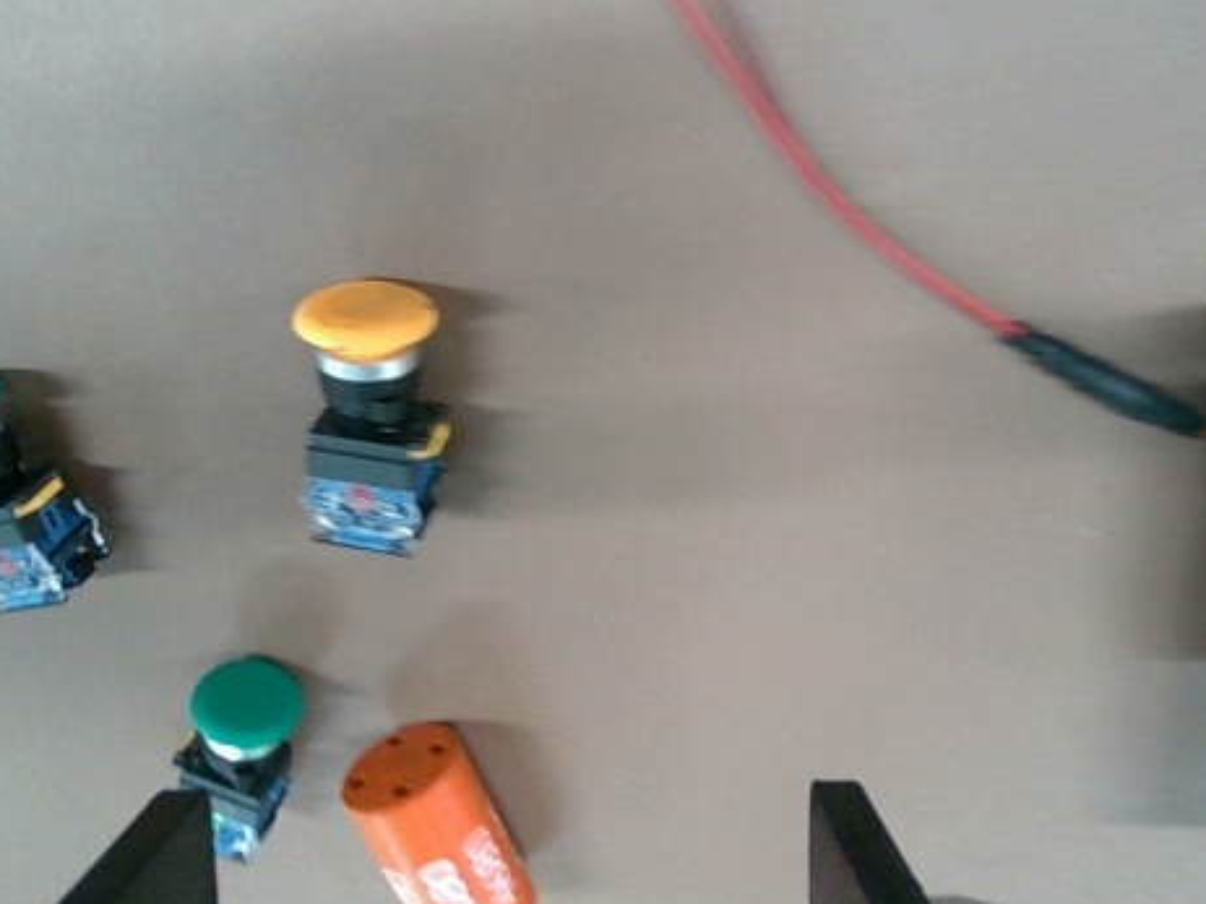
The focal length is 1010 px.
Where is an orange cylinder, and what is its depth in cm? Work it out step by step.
Pixel: (438, 842)
Edges: (384, 876), (501, 818)
Span in pixels = √((501 - 384)² + (876 - 818)²) = 131 px
Real span ≈ 4.5 cm
Distance from the camera = focal length · real span / span in pixels = 1010 · 4.5 / 131 = 34.7 cm
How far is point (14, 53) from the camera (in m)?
0.289
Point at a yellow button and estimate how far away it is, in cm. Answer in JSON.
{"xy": [373, 423], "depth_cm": 29.3}
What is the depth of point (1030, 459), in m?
0.292
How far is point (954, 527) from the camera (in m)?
0.306
